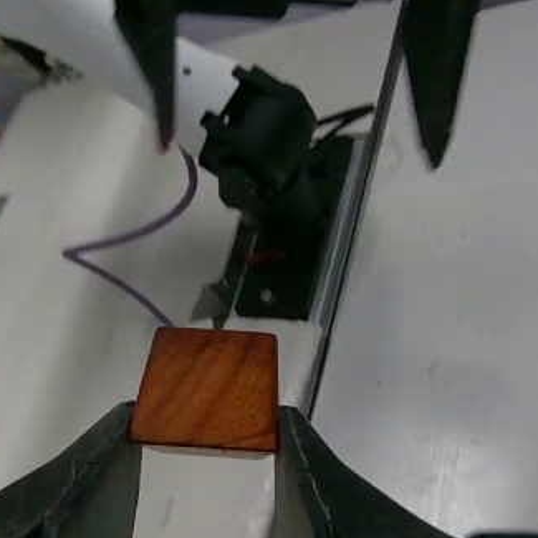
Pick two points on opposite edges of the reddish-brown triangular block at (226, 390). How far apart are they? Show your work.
Actual size ~ 2.9 cm
Endpoints: (142, 386), (277, 394)
Apparent size = sqrt((277 - 142)**2 + (394 - 386)**2) = 135 px
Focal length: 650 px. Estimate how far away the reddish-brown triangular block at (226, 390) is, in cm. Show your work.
Depth = focal length * actual size / apparent size = 650 * 2.9 / 135 = 14.0 cm
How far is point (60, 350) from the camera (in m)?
0.686
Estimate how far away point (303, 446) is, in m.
0.113
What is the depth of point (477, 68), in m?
0.594
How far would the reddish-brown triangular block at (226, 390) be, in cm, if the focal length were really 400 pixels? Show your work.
Depth = focal length * actual size / apparent size = 400 * 2.9 / 135 = 8.6 cm
